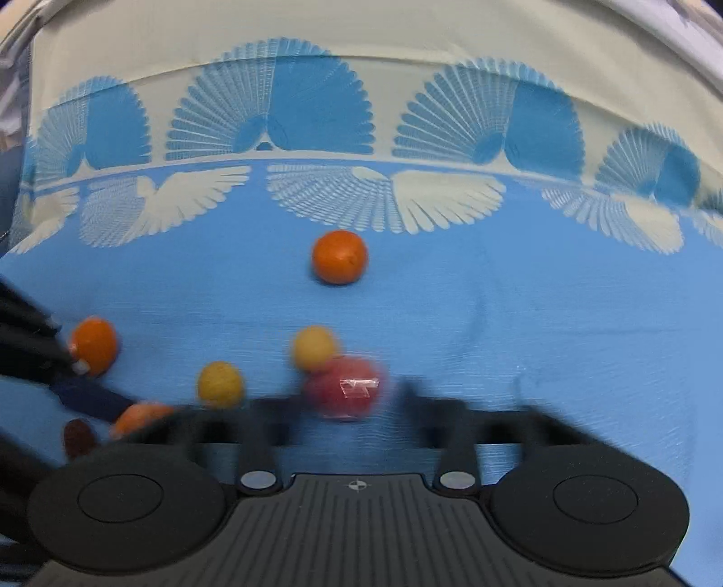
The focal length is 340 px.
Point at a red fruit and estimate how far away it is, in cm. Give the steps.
Location: (345, 390)
Edges: (318, 411), (375, 366)
Apparent span = sqrt((375 - 318)**2 + (411 - 366)**2) = 73 px
Real span ~ 3.3 cm
Distance from the camera = focal length * real span / apparent span = 340 * 3.3 / 73 = 15.4 cm
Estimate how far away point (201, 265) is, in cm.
25.5
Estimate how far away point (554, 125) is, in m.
0.354
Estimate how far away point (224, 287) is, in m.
0.232
